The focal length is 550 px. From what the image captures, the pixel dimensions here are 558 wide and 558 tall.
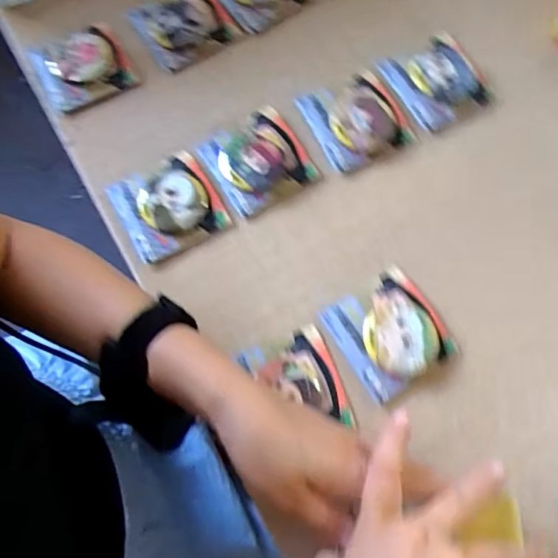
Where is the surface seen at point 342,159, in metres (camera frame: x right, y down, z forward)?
(0.057, -0.107, 0.493)

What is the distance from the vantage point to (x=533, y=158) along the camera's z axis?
19.43 inches

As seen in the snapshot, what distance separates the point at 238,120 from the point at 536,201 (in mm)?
278

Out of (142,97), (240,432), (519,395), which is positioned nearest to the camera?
(240,432)

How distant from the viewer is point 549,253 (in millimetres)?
470

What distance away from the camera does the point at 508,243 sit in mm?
469

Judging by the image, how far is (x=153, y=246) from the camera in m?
0.471

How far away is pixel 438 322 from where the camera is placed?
0.444 m

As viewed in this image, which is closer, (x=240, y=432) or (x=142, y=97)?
(x=240, y=432)

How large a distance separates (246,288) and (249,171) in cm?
10.3

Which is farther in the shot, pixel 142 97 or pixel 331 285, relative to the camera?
pixel 142 97

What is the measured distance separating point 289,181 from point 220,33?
18.2 cm

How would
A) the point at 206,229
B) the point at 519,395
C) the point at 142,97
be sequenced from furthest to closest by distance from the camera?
1. the point at 142,97
2. the point at 206,229
3. the point at 519,395

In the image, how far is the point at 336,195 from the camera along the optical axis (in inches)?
19.14

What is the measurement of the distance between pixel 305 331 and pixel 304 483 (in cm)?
16.4

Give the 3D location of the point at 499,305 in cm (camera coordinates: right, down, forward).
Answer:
(18.1, 2.2, 45.3)

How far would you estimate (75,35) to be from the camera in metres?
0.548

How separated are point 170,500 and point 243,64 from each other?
0.430 meters

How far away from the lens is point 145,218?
1.558ft

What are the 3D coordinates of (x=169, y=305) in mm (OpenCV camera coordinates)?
(-69, 17, 349)

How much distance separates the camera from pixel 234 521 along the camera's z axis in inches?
22.12

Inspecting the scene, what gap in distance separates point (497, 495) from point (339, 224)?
0.247m
